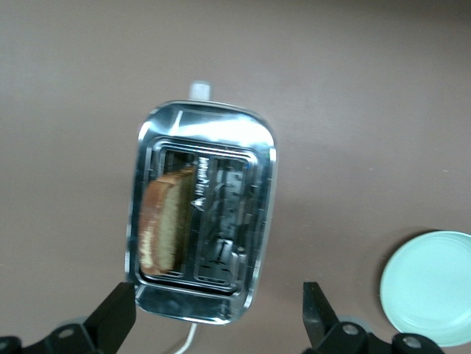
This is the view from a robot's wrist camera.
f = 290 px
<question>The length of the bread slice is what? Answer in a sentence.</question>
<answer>The length of the bread slice is about 0.107 meters.</answer>
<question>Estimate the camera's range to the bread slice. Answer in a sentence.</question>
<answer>The estimated depth of the bread slice from the camera is 0.281 meters.</answer>
